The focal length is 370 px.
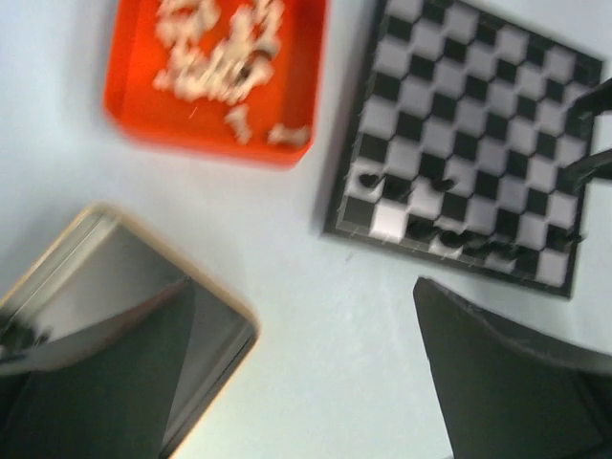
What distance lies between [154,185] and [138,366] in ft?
0.972

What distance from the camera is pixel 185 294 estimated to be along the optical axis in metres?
0.136

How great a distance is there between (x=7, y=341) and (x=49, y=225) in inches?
4.09

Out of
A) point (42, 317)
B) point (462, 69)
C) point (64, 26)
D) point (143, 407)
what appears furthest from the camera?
point (462, 69)

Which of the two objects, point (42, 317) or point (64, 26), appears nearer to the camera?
point (42, 317)

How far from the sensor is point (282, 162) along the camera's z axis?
36.5cm

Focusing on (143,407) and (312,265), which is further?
(312,265)

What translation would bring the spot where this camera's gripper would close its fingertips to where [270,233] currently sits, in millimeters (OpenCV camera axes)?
(-39, -16, 237)

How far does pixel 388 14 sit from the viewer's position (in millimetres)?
411

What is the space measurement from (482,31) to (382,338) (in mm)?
376

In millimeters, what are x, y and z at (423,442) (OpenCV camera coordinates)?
(126, 232, 409)

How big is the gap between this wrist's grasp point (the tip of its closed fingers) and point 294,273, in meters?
0.241

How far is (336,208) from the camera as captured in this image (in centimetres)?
38.2

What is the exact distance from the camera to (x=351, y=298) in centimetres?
40.1

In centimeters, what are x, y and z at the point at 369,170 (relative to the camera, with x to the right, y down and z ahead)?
(6.3, -6.5, 39.2)

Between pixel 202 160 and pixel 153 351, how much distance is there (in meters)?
0.294

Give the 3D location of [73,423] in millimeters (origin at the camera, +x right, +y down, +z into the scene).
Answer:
(-47, 38, 73)

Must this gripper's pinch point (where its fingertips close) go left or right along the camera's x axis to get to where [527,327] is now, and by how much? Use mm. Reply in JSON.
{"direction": "right", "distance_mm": 55}

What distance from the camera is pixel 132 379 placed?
0.315ft

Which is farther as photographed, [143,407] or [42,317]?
[42,317]

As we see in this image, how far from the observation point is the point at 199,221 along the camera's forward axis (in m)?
0.372

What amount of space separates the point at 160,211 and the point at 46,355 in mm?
304

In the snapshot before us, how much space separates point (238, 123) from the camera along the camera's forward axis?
1.223 feet

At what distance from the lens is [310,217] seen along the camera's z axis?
39.7cm

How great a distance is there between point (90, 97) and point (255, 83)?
159mm

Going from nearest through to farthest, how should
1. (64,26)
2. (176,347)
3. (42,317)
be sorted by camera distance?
(176,347) < (42,317) < (64,26)

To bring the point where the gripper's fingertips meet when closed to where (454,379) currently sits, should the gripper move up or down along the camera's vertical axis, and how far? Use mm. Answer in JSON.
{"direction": "down", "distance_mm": 25}
